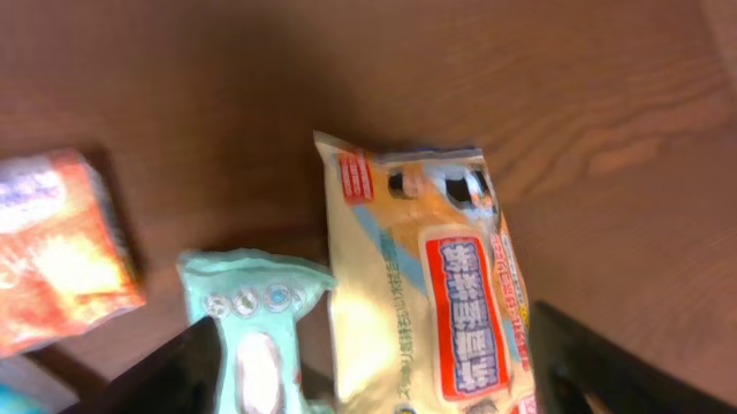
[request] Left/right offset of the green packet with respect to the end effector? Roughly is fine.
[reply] left by 5 cm
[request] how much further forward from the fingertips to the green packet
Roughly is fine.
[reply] 8 cm
